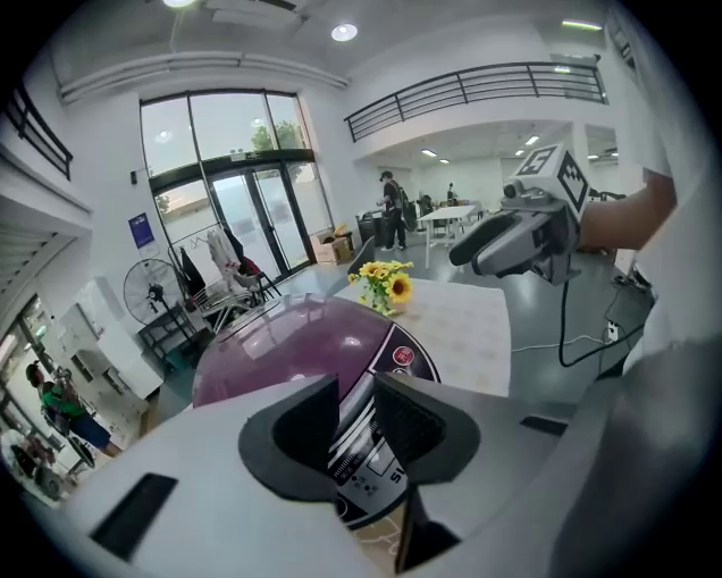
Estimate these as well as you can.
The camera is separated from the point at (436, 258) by 282.8 cm.
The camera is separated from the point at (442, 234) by 390.7 cm.
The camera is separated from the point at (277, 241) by 335.2 cm.
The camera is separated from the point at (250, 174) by 264.5 cm.
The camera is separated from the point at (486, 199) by 403.2 cm.
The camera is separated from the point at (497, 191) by 373.2 cm.
